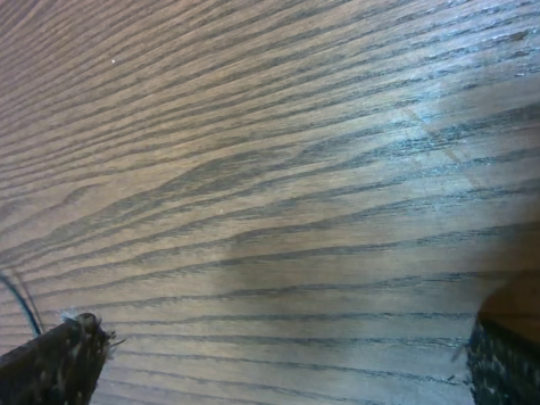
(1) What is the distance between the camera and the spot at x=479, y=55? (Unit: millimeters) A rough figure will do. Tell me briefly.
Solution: Approximately 85 mm.
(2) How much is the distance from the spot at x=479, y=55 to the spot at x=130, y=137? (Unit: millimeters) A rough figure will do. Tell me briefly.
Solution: That's roughly 129 mm.
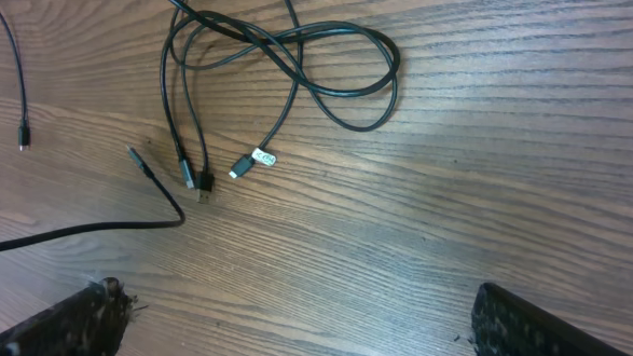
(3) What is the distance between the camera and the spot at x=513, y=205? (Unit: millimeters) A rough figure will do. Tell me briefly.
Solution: Approximately 241 mm.
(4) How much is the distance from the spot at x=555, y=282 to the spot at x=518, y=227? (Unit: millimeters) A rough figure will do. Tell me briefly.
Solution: That's roughly 43 mm.
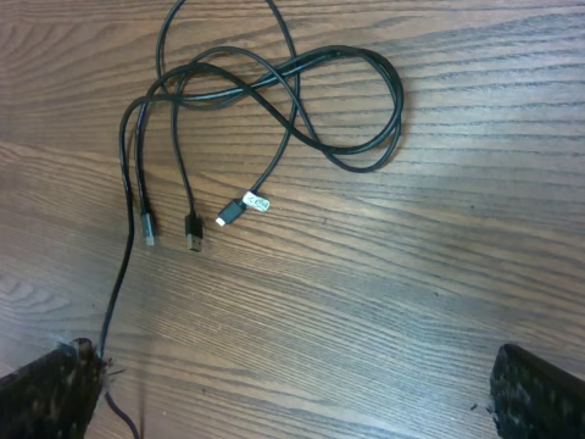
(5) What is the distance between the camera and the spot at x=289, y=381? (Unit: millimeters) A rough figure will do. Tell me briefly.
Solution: Approximately 324 mm.
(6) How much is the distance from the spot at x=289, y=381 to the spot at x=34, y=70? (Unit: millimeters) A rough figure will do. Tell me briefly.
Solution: That's roughly 400 mm.
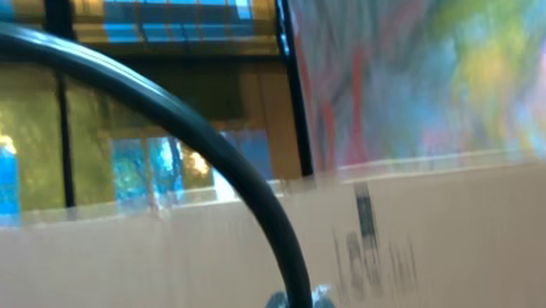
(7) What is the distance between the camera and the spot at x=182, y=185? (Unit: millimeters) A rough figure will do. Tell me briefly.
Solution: Approximately 2046 mm.
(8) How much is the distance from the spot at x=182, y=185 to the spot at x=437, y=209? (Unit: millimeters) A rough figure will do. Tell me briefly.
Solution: That's roughly 1672 mm.
